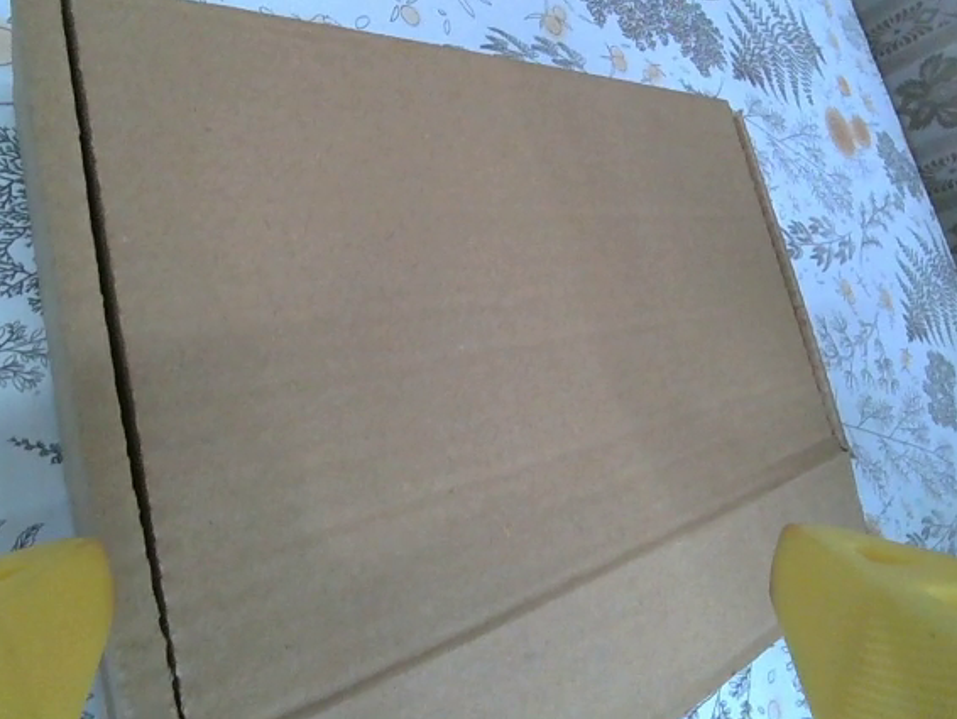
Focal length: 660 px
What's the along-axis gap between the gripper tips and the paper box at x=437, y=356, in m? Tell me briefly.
About 0.079 m.
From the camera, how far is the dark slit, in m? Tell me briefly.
Looks like 0.127 m.
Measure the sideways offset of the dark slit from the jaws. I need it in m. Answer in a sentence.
That's 0.061 m left.
